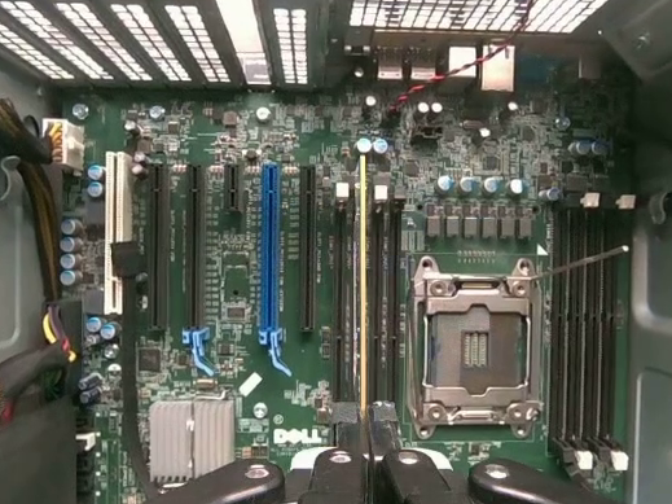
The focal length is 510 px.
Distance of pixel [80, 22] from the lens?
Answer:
7.9in
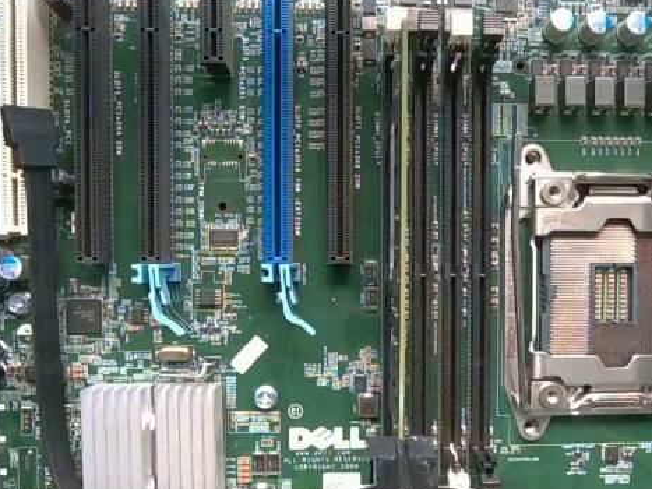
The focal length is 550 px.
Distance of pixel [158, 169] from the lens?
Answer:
7.6in
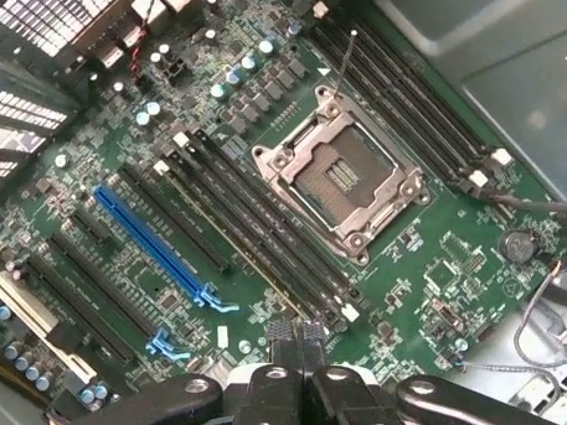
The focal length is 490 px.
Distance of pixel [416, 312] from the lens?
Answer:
13.0in
